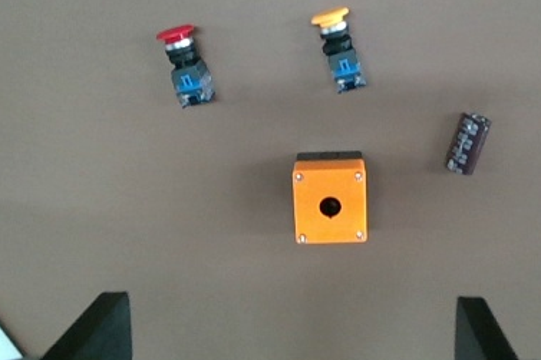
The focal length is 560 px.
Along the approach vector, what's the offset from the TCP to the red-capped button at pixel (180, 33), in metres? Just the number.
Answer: 0.394
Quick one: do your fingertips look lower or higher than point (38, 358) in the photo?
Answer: higher
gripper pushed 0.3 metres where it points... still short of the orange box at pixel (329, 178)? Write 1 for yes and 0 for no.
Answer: 1
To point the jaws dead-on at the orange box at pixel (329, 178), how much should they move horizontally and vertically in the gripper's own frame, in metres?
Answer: right: 0.009; down: 0.054
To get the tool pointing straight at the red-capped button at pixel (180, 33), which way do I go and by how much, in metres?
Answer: left: 0.137; up: 0.088
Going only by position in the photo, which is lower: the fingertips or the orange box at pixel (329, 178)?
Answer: the fingertips
